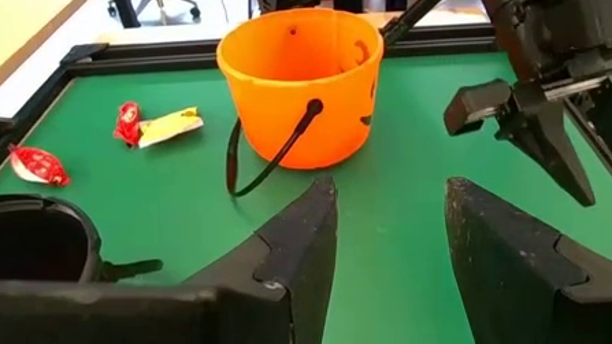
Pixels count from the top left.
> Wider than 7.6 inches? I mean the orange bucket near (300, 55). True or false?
False.
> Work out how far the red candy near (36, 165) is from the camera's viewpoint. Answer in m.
The range from the camera to the red candy near (36, 165) is 0.513 meters.
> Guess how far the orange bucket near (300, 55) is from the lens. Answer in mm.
The range from the camera to the orange bucket near (300, 55) is 572 millimeters.
